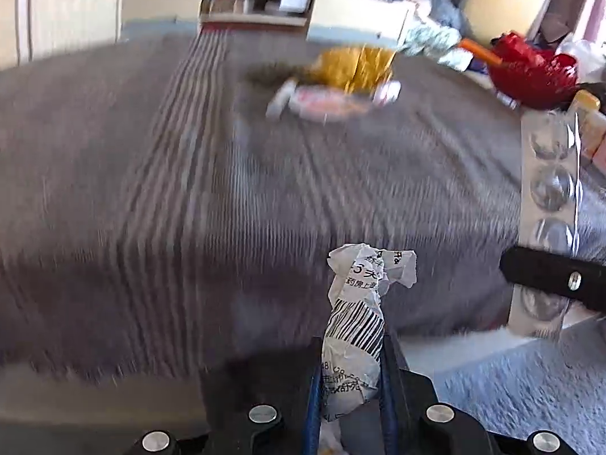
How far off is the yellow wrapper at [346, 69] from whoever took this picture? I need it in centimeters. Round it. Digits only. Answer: 33
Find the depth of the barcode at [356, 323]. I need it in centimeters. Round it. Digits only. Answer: 10
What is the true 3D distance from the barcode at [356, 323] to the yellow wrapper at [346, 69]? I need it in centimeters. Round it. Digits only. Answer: 32
